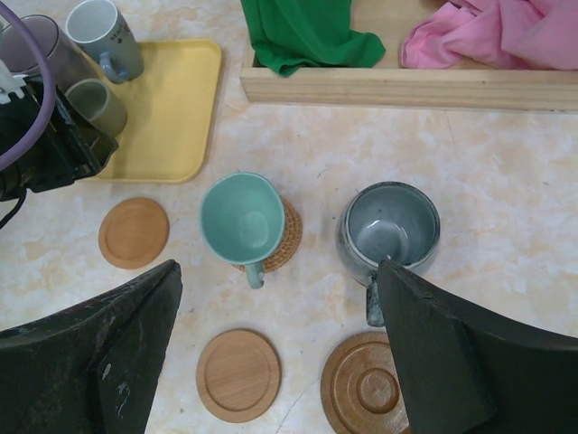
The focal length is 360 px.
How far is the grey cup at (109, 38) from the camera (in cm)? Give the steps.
Actual size ≈ 6.1 cm
Edges: (90, 57), (126, 23)
Size in the image = √((126 − 90)² + (57 − 23)²) = 50 px
Distance from the camera = focal length × actual size ÷ size in the image = 360 × 6.1 ÷ 50 = 43.9 cm
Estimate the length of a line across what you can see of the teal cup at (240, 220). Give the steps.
Actual size ≈ 9.1 cm
Edges: (225, 260), (259, 175)
Size in the image = √((259 − 225)² + (260 − 175)²) = 92 px
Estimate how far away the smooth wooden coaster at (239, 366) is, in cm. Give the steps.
Actual size ≈ 8.9 cm
Edges: (206, 407), (269, 345)
Size in the image = √((269 − 206)² + (407 − 345)²) = 88 px
Distance from the camera = focal length × actual size ÷ size in the image = 360 × 8.9 ÷ 88 = 36.4 cm
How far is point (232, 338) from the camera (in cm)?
37.4
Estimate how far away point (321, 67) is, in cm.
41.5
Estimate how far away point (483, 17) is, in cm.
40.1
